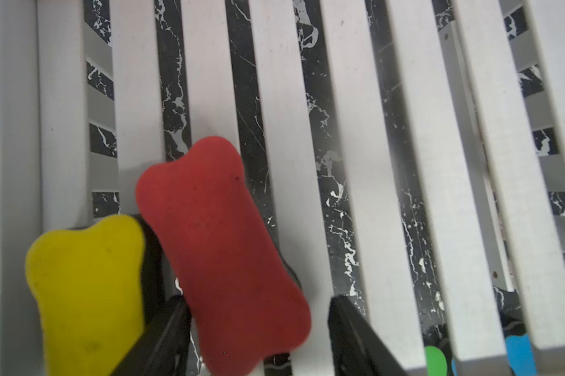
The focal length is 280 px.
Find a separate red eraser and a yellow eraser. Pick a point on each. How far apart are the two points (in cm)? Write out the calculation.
Separate red eraser: pixel (247, 302), depth ≈ 8.8 cm
Yellow eraser: pixel (82, 265), depth ≈ 8.9 cm
Offset across the image ≈ 5.4 cm
Depth offset = 8.9 − 8.8 = 0.1 cm
Straight-line distance = √(offset across the image² + depth offset²) = √(5.4² + 0.1²) = 5.4 cm
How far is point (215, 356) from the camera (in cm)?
8.7
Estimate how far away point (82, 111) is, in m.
0.115
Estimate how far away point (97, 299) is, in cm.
8.7
